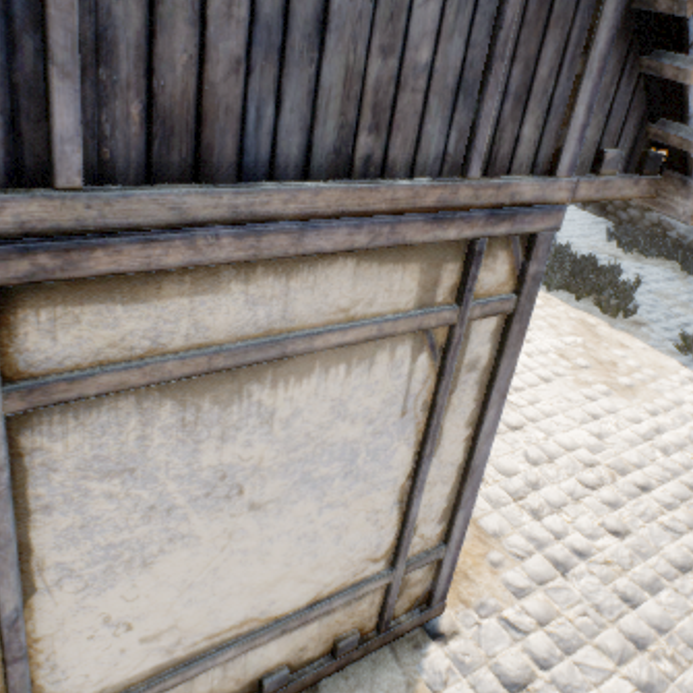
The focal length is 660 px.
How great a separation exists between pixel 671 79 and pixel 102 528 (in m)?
3.18

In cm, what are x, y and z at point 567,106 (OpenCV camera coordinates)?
(104, -113, 293)

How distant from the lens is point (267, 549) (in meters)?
3.35

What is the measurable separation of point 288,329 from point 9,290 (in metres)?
1.00

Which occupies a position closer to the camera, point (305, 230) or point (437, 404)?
point (305, 230)

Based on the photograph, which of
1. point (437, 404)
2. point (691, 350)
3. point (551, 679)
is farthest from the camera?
point (691, 350)

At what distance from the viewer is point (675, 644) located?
4686mm

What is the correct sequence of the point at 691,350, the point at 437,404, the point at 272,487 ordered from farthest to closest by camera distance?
the point at 691,350
the point at 437,404
the point at 272,487

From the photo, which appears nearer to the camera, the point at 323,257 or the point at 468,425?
the point at 323,257

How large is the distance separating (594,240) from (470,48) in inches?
427

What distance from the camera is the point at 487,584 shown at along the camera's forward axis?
16.3 feet

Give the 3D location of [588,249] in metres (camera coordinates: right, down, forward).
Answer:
(4.55, -1.84, 11.88)

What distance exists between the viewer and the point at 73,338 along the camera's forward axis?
7.37ft

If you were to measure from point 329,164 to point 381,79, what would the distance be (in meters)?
0.36

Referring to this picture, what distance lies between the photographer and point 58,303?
7.09 feet

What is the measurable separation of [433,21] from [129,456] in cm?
198

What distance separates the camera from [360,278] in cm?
277

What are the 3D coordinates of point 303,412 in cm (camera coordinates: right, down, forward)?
(-18, 28, 300)

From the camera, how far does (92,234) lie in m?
2.07

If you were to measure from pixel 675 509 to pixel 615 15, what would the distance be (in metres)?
4.72

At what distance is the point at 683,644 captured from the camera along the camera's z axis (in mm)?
4692

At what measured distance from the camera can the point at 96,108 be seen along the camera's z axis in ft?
6.37
